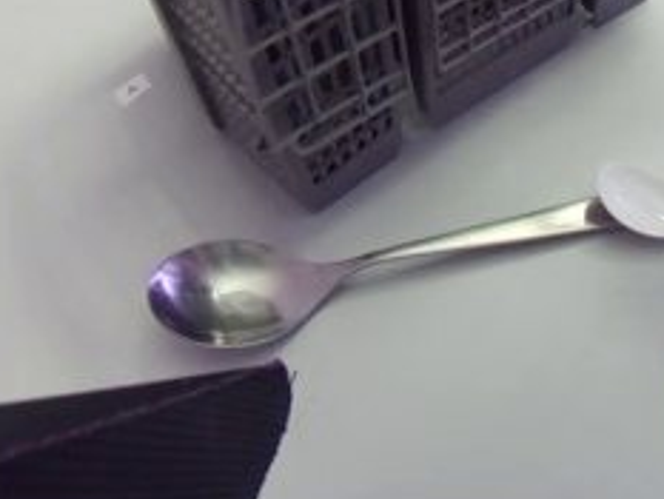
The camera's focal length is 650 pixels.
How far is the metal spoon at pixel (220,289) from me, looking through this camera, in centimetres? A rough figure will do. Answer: 22 cm.
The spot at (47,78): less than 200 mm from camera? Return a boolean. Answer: False
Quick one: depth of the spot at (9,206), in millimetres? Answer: 294 mm.
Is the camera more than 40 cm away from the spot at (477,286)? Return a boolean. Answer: False
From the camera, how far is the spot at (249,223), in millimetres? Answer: 260 mm.
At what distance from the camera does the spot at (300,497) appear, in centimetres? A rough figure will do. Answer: 20 cm.
